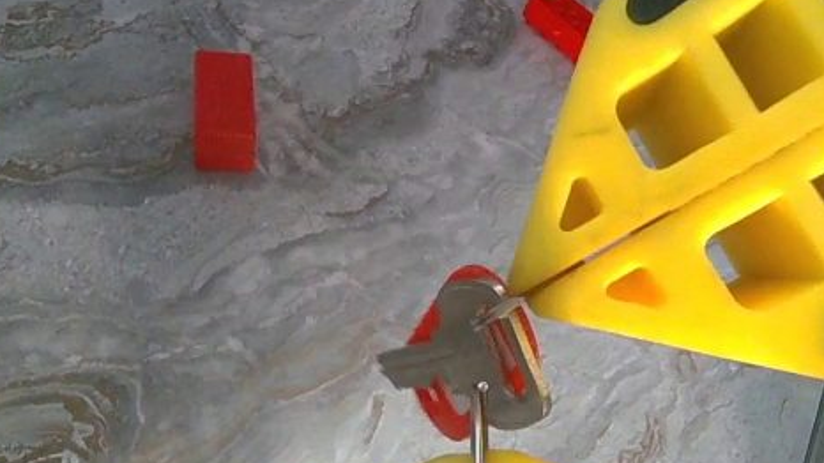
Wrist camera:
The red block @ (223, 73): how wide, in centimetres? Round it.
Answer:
roughly 3 cm
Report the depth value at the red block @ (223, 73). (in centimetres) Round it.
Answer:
roughly 37 cm
